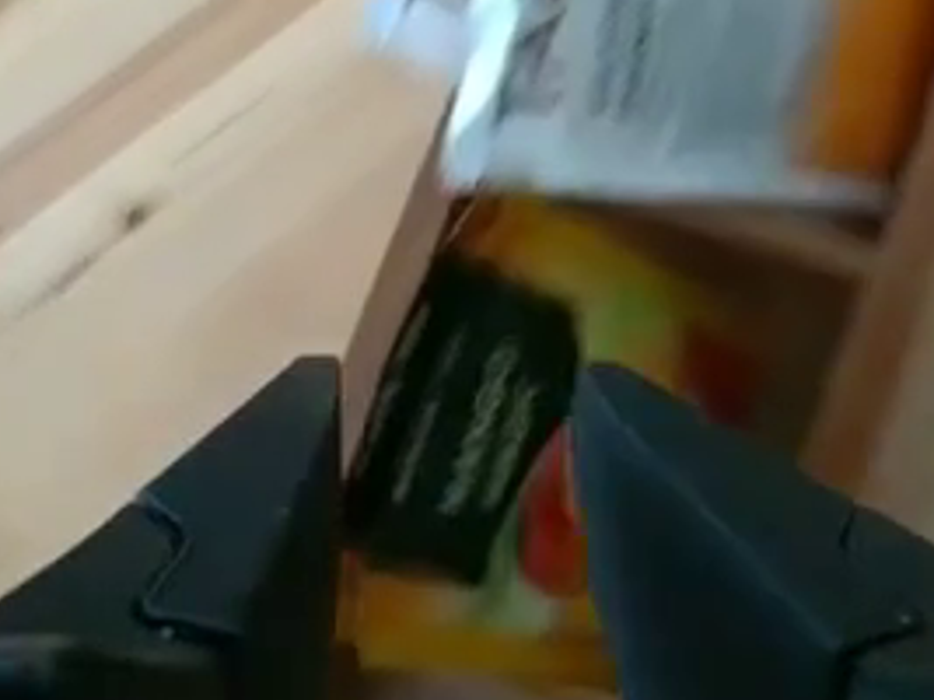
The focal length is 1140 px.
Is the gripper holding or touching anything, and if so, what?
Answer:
A black packet with pale lettering sits between the jaws, but it's not clear whether they are touching it yet.
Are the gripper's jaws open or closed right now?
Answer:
The jaws are open, with a clear gap between them.
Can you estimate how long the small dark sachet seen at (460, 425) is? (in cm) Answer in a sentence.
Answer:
The longest measurement of the small dark sachet seen at (460, 425) is around 4.4 centimeters.
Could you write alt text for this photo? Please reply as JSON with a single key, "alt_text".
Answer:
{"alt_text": "Blurry close-up from a gripper's camera of a black packet with pale lettering in a wooden compartment, with colourful packaging beneath it and a white and orange printed packet above."}
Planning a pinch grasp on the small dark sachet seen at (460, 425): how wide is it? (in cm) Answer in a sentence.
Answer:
Edge to edge, the small dark sachet seen at (460, 425) spans 2.5 centimeters.
